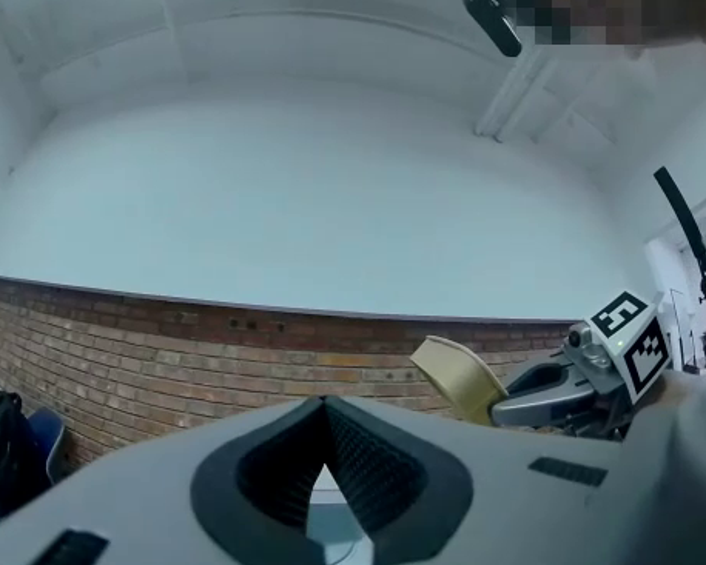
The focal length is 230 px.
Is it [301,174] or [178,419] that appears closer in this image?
[178,419]

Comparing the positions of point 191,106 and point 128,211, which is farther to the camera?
point 191,106

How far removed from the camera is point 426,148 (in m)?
1.30

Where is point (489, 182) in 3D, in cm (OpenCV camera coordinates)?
(86.7, -62.1, 133.3)

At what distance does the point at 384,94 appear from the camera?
4.823 feet

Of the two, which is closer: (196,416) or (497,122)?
(196,416)

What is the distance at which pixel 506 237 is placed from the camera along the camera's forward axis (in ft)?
3.91

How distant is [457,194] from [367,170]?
50.7cm

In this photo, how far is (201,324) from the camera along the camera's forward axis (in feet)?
2.73

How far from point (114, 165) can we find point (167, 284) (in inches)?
37.12

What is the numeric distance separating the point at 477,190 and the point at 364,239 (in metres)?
0.83

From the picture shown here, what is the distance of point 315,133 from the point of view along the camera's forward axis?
1.16 m

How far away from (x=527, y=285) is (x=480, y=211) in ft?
1.52

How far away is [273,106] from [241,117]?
22.1 centimetres

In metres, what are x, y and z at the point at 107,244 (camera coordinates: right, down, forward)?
(-1.095, -0.187, 0.698)

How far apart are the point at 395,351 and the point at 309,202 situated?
74.8 cm

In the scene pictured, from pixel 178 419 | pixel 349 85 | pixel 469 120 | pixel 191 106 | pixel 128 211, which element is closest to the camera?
pixel 178 419

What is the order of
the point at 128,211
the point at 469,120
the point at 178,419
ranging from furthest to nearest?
the point at 469,120
the point at 128,211
the point at 178,419

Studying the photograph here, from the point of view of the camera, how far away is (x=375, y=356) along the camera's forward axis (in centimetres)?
94.9

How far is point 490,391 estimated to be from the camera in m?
0.21

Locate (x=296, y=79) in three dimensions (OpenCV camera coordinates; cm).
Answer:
(-35.6, -150.8, 136.3)

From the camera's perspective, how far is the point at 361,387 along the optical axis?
892 mm

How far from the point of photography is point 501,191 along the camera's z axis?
133.3cm
